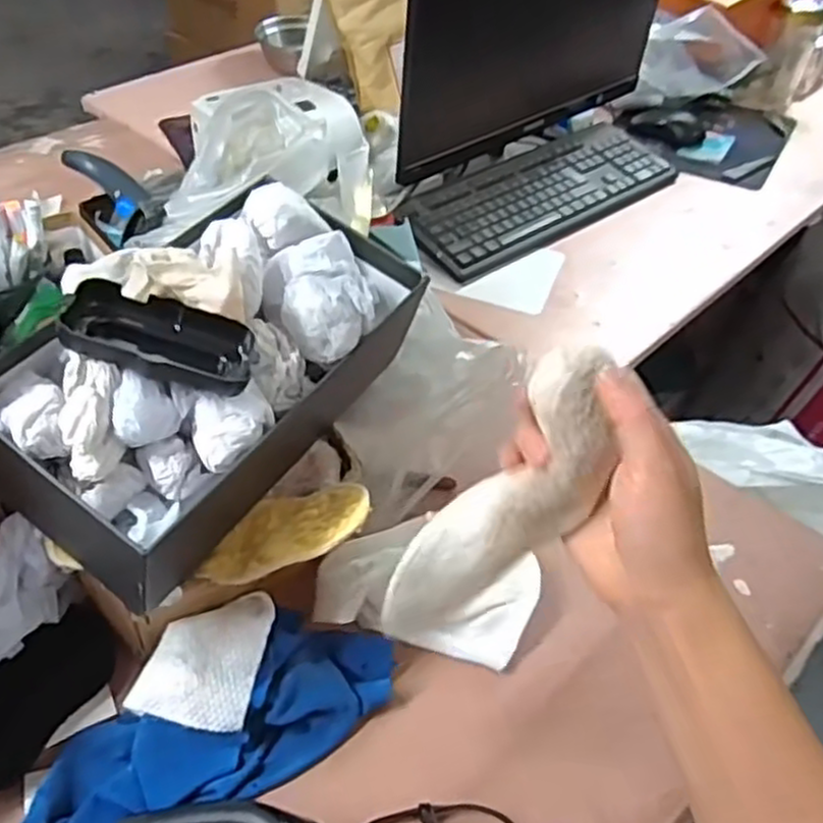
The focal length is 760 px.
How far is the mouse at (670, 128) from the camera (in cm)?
118.0
